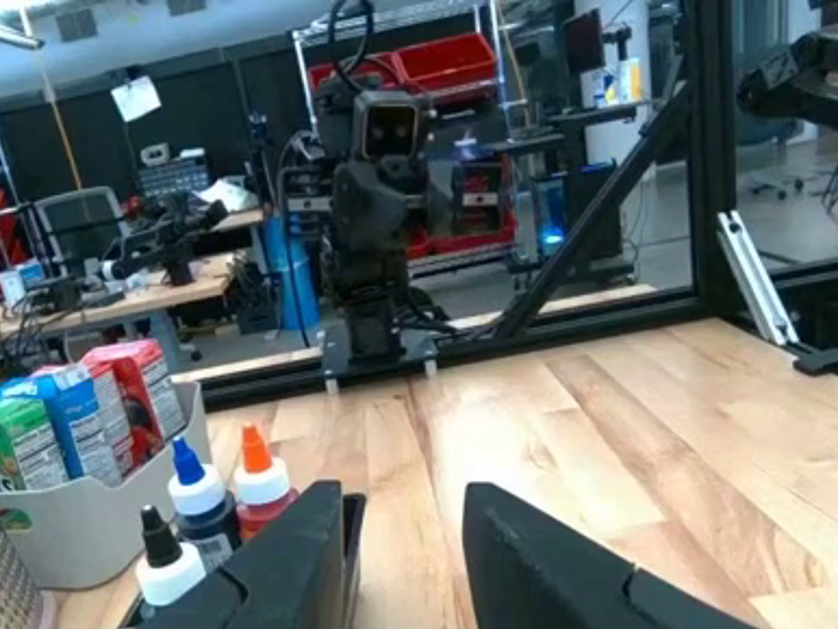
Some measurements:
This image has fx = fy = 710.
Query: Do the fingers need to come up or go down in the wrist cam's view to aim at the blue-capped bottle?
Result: Down
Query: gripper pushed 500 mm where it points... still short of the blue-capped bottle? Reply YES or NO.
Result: NO
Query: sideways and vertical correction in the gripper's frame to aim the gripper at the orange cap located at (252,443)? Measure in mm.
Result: Left 57 mm; down 91 mm
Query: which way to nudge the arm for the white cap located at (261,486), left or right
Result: Left
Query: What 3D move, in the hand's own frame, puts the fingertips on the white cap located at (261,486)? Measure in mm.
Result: Left 52 mm; down 111 mm; forward 227 mm
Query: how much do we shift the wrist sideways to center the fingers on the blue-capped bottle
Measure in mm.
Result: Left 81 mm
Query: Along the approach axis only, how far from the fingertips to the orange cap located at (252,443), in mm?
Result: ~237 mm
